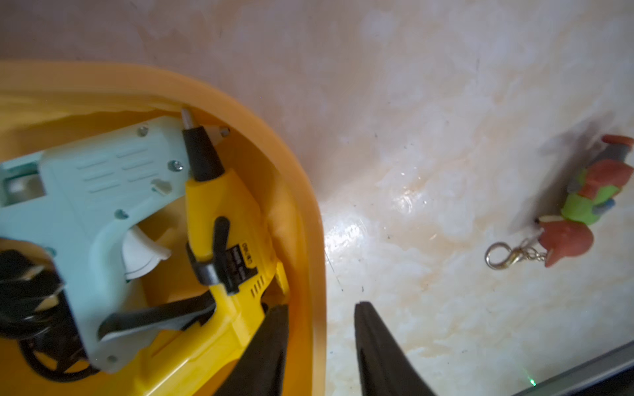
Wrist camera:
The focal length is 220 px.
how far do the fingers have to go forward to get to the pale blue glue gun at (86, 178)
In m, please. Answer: 0.022
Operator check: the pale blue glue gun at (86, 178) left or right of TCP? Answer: left
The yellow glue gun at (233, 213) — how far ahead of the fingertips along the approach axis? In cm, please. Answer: 2.8
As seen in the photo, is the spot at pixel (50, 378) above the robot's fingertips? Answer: no
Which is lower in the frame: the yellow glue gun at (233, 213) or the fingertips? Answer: the fingertips
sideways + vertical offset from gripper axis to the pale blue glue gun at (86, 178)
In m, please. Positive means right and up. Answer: [-0.097, 0.053]
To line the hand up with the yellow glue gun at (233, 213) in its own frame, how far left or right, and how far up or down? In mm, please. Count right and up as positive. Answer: [-41, 34]
